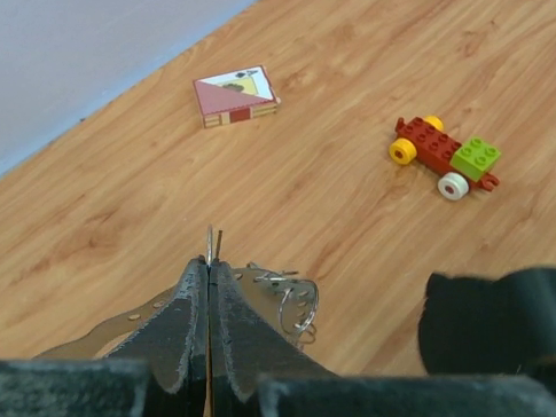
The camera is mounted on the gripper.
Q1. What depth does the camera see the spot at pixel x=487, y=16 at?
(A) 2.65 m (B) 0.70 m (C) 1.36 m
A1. B

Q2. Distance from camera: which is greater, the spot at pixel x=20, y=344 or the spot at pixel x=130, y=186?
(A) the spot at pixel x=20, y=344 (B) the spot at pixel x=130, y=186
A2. B

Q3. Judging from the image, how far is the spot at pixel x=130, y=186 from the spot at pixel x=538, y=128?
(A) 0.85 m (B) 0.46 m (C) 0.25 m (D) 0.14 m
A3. B

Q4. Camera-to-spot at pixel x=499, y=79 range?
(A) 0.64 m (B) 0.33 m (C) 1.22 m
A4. A

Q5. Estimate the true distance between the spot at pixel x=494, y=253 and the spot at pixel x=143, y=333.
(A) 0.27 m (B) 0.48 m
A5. B

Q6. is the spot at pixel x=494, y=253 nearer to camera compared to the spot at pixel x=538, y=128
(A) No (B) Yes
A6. B

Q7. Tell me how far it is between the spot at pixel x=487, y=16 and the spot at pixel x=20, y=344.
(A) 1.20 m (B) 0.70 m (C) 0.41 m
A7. B

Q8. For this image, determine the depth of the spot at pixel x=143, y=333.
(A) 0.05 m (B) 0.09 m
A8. B

